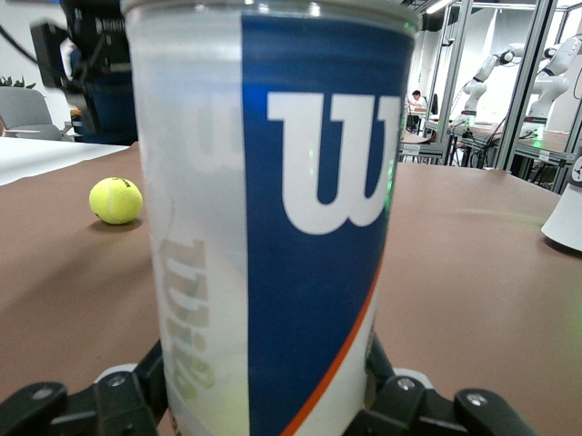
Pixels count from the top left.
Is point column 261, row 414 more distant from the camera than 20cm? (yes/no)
no
